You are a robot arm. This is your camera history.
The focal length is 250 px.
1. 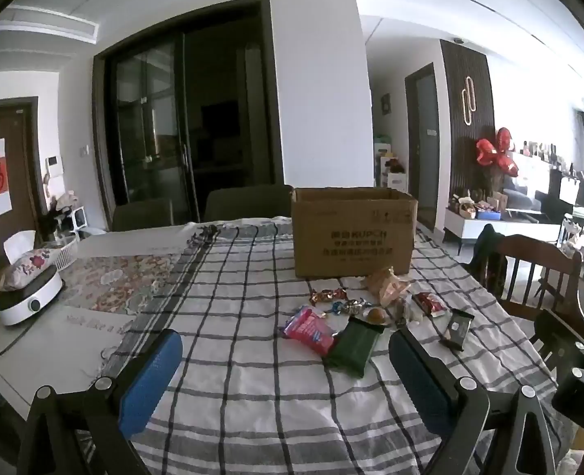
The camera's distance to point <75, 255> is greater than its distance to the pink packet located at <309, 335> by 393 mm.
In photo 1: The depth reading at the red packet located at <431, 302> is 346 mm.
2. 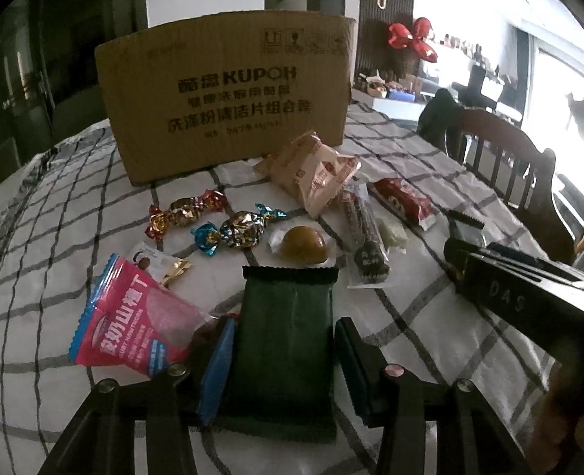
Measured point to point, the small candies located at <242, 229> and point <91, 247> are 137 mm apart.
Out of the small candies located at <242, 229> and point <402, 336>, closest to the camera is point <402, 336>.
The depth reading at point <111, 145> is 320 mm.
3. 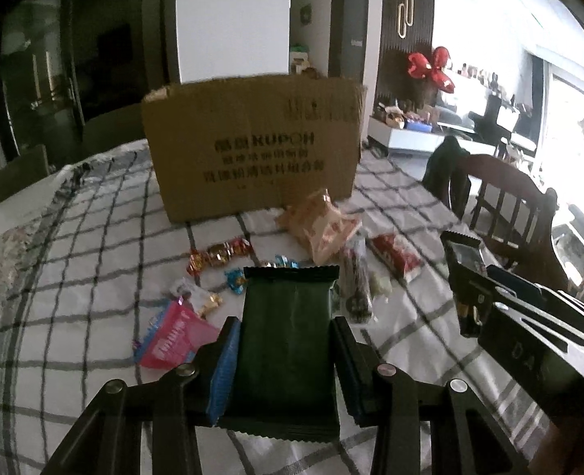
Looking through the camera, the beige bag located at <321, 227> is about 234 mm away.
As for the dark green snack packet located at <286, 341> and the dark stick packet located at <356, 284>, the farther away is the dark stick packet.
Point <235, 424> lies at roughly 78 mm from the camera.
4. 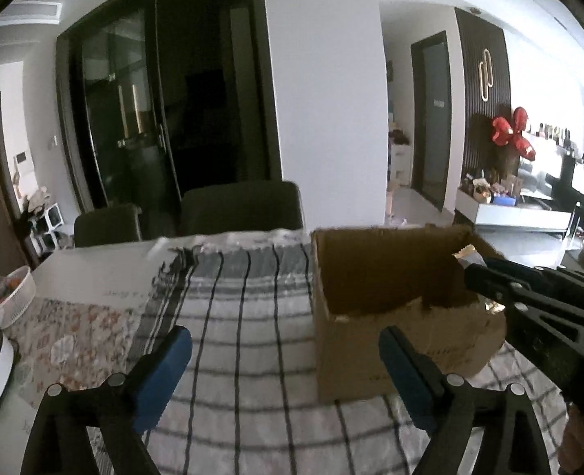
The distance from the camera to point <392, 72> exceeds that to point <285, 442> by 2933 mm.
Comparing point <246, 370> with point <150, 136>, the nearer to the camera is point <246, 370>.
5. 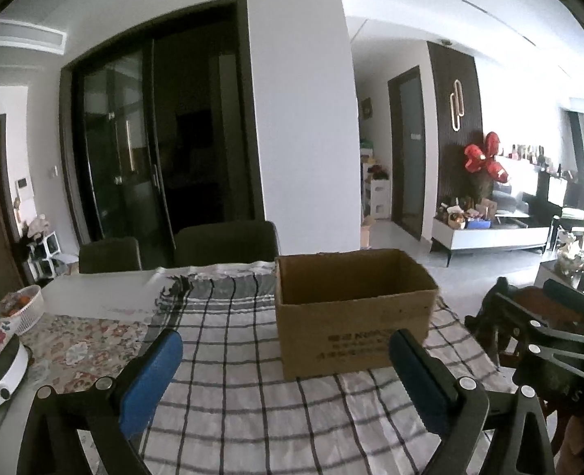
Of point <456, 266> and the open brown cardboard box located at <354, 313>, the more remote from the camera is point <456, 266>.
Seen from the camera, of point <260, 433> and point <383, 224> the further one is point <383, 224>.
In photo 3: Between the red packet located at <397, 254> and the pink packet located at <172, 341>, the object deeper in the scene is the red packet.
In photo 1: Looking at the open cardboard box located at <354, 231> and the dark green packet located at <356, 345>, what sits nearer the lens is the dark green packet.
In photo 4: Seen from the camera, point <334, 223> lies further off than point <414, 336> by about 1310 mm.
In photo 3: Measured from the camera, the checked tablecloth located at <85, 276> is 210 mm away.
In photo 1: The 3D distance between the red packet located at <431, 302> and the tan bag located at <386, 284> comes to 83 mm.
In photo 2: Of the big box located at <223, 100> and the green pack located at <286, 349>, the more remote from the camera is the big box.
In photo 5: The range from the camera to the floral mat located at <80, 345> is 398 mm.
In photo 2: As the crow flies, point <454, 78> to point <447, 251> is 3551 mm.
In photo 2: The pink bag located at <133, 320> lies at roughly 94 mm from the camera.
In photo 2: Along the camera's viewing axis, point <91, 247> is 161 mm out.
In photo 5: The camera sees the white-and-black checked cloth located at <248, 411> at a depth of 296 mm.
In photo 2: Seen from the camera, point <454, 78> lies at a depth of 2235 mm.
